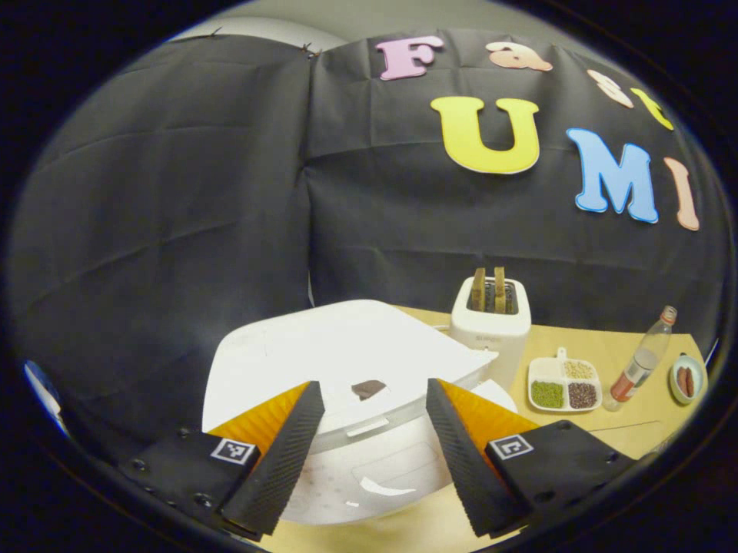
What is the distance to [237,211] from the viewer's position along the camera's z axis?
70.7cm

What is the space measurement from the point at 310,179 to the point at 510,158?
710 mm

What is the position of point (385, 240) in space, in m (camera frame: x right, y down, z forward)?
(0.053, -0.132, 0.788)

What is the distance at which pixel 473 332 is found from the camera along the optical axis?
0.35 m

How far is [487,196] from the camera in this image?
2.006 ft

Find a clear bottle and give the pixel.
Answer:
(641,361)

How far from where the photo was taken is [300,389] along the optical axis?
0.13m

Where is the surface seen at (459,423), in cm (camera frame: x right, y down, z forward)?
(4.0, 7.5, 8.6)

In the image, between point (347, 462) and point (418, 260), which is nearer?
point (347, 462)

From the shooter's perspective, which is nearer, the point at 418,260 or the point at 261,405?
the point at 261,405

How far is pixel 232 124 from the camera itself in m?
0.59

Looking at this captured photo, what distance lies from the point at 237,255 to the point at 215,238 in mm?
104

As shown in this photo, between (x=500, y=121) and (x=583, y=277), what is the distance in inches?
23.13

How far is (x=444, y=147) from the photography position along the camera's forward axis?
24.23 inches

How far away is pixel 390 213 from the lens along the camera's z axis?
2.468 feet

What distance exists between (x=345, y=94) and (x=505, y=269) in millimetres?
932

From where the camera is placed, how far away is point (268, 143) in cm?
73.2

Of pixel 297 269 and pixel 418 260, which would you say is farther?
pixel 297 269
